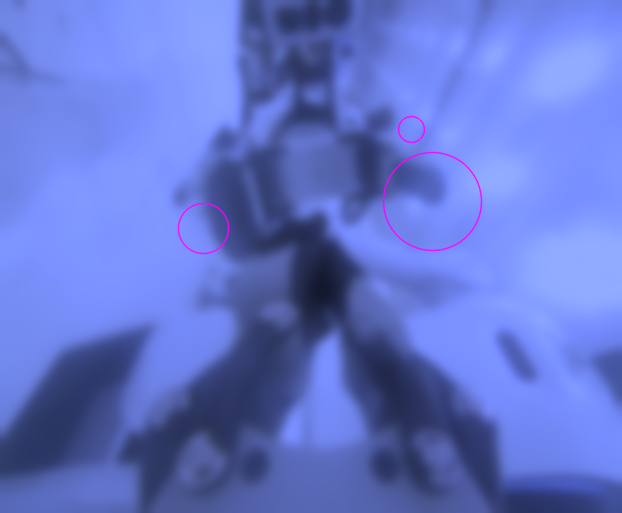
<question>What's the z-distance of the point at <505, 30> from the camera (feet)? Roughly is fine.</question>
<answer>15 feet</answer>
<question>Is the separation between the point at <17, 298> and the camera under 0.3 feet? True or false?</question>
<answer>false</answer>
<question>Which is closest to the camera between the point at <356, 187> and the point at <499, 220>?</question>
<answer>the point at <356, 187></answer>
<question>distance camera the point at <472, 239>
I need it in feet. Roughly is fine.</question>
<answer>16 feet</answer>
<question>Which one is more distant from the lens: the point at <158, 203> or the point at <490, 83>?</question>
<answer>the point at <490, 83></answer>
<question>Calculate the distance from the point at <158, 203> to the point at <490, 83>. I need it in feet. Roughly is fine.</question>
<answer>20 feet</answer>
